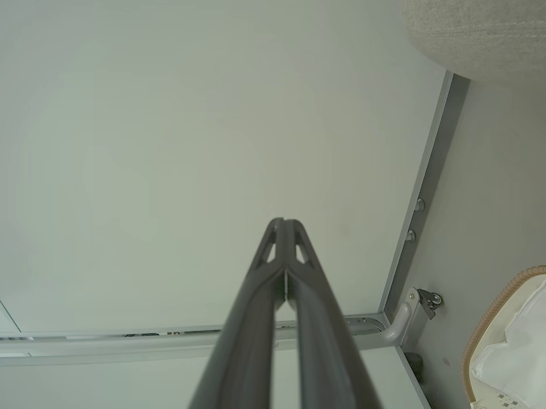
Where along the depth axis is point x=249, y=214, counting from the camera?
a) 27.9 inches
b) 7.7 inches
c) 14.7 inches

a

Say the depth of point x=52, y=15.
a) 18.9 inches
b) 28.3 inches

a

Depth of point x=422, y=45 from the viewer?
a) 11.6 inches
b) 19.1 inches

a

